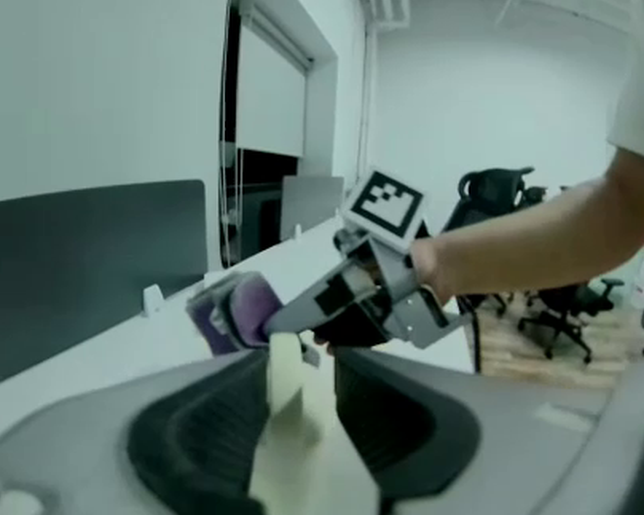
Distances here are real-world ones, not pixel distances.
### Tell me the distance between point (244,326) and point (113,306).
329 millimetres

### Point (402,271) — depth?
187 millimetres

### From where this photo was taken, how far away is point (244,326)?
194 millimetres

### How far back from the lens is point (443,348)?
427 millimetres

